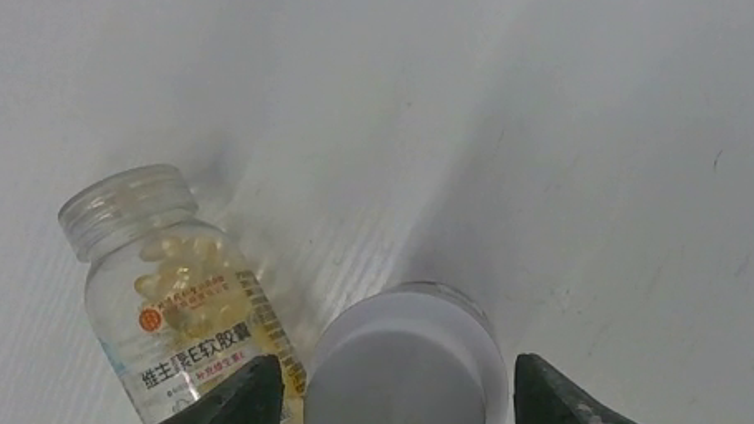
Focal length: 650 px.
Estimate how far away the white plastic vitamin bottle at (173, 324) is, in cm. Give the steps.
Physical size: about 4.8 cm
Opposite edges: (108, 359), (256, 280)
Size in the image = sqrt((256 - 108)^2 + (359 - 280)^2) = 168 px
Distance = focal length * physical size / size in the image = 650 * 4.8 / 168 = 18.6 cm
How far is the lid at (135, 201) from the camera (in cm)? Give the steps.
Physical size: about 3.8 cm
Opposite edges: (64, 233), (182, 180)
Size in the image = sqrt((182 - 64)^2 + (233 - 180)^2) = 129 px
Distance = focal length * physical size / size in the image = 650 * 3.8 / 129 = 19.1 cm
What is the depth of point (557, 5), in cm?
20.9
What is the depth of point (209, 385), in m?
0.18
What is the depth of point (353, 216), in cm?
22.0
